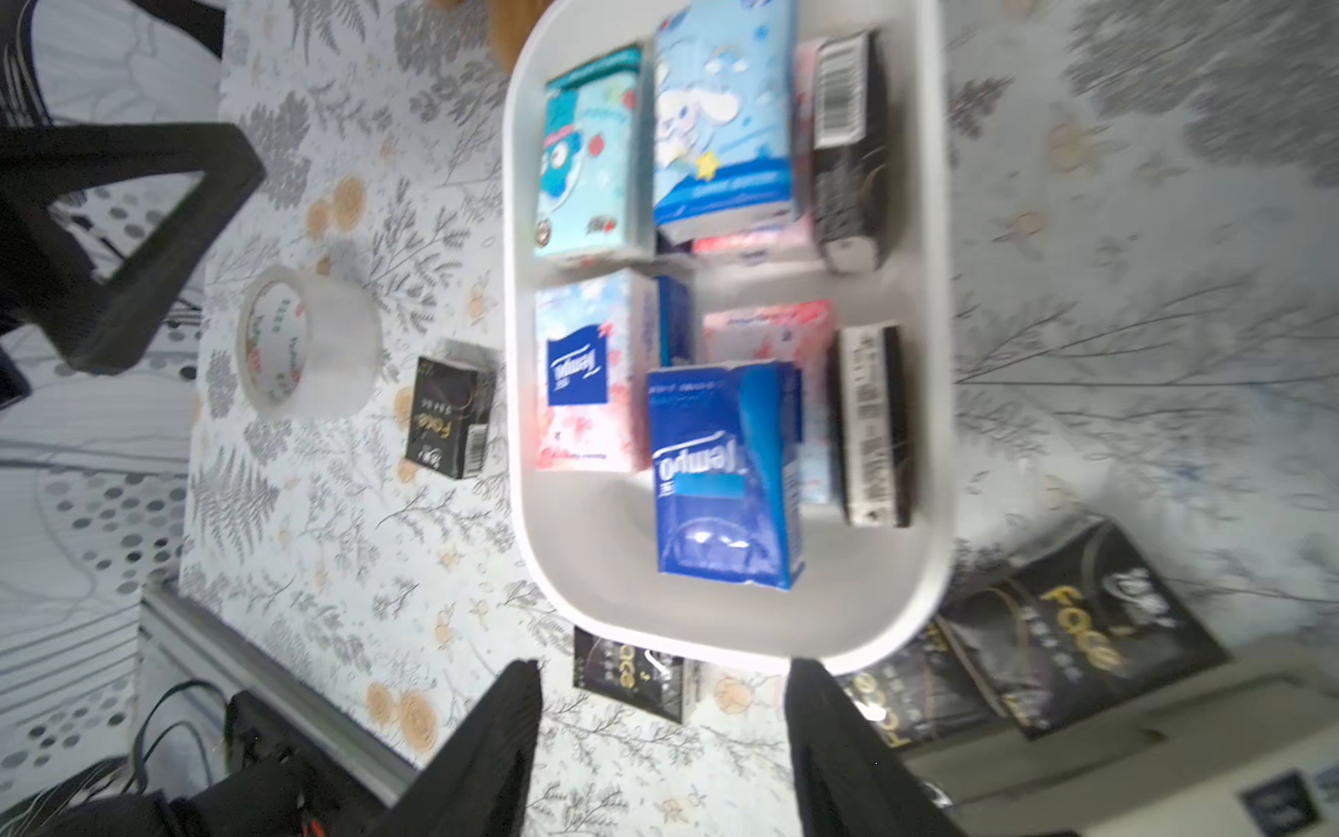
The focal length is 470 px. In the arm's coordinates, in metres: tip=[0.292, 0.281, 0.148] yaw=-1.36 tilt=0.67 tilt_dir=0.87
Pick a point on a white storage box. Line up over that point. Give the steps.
White storage box: pixel (862, 600)
Going straight down, the gripper lands at: (759, 586)
Error right in the image ≈ 0.032 m
Error up in the image ≈ -0.003 m
Image right, in the arm's axes = (cos(yaw), sin(yaw)) = (cos(-1.36), sin(-1.36)) = (0.209, -0.978)
Image up, in the arm's axes = (-sin(yaw), cos(yaw)) = (0.978, 0.209)
Move = error right × image right + error up × image up = 0.032 × (0.209, -0.978) + (-0.003) × (0.978, 0.209) = (0.004, -0.032) m
Goal = tip + move = (0.292, 0.281) + (0.004, -0.032) = (0.296, 0.249) m
Length of the move = √(0.004² + (-0.032)²) = 0.032 m
Lined up before moving (within 0.02 m)? 0.032 ≥ 0.02, so no
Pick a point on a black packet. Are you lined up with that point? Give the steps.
Black packet: pixel (1081, 635)
Going straight down, the gripper lands at: (759, 586)
Error right in the image ≈ 0.096 m
Error up in the image ≈ -0.012 m
Image right, in the arm's axes = (cos(yaw), sin(yaw)) = (cos(-1.36), sin(-1.36)) = (0.209, -0.978)
Image up, in the arm's axes = (-sin(yaw), cos(yaw)) = (0.978, 0.209)
Move = error right × image right + error up × image up = 0.096 × (0.209, -0.978) + (-0.012) × (0.978, 0.209) = (0.008, -0.096) m
Goal = tip + move = (0.292, 0.281) + (0.008, -0.096) = (0.300, 0.185) m
Length of the move = √(0.008² + (-0.096)²) = 0.096 m
Lined up (within 0.02 m)? 0.096 ≥ 0.02, so no
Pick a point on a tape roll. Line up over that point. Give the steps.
Tape roll: pixel (309, 326)
Going straight down, the gripper lands at: (759, 586)
Error right in the image ≈ -0.293 m
Error up in the image ≈ 0.114 m
Image right, in the arm's axes = (cos(yaw), sin(yaw)) = (cos(-1.36), sin(-1.36)) = (0.209, -0.978)
Image up, in the arm's axes = (-sin(yaw), cos(yaw)) = (0.978, 0.209)
Move = error right × image right + error up × image up = -0.293 × (0.209, -0.978) + 0.114 × (0.978, 0.209) = (0.050, 0.310) m
Goal = tip + move = (0.292, 0.281) + (0.050, 0.310) = (0.342, 0.591) m
Length of the move = √(0.050² + 0.310²) = 0.314 m
Lined up before moving (within 0.02 m)? 0.314 ≥ 0.02, so no
